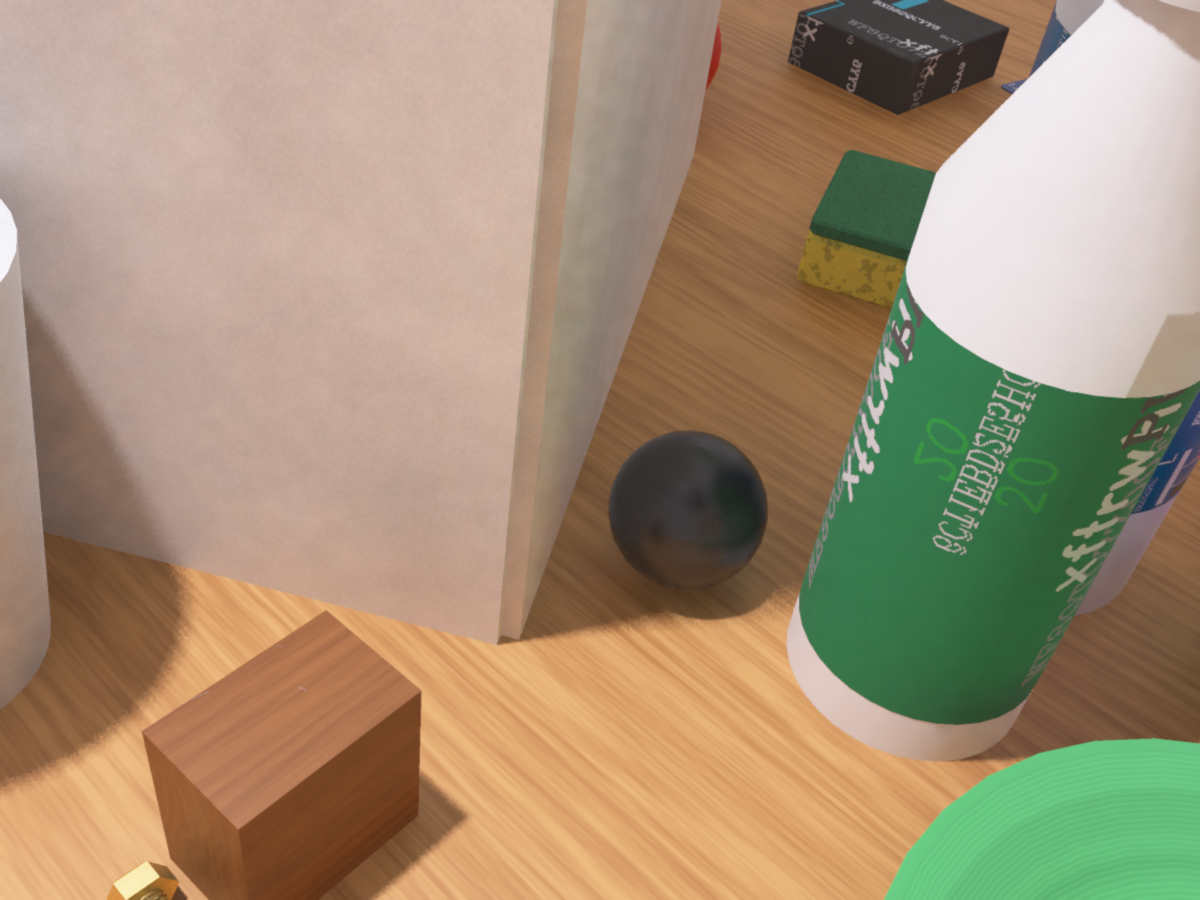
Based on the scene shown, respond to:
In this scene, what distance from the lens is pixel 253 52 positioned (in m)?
0.218

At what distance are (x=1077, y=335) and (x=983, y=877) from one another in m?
0.118

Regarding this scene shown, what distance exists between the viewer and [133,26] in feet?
0.723

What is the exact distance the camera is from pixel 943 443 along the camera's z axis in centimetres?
24.1

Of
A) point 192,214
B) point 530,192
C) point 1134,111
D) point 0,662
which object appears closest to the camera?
point 1134,111

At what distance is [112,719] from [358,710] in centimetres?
8.0

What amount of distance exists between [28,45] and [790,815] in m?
0.228

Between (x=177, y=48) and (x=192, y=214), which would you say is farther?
(x=192, y=214)

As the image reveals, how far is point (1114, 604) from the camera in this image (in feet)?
1.131

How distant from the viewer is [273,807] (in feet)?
0.715

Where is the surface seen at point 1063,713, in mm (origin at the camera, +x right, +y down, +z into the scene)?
(120, 68, 312)

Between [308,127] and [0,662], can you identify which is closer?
[308,127]

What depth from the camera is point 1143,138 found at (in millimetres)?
202

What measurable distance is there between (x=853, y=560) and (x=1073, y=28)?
126 millimetres

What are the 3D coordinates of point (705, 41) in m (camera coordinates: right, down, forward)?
(0.040, -0.154, 0.453)

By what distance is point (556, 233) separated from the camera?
23.2cm

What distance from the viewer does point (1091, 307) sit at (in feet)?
0.690

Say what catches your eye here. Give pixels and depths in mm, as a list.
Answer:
- ball (688, 510): 302 mm
- block (288, 767): 223 mm
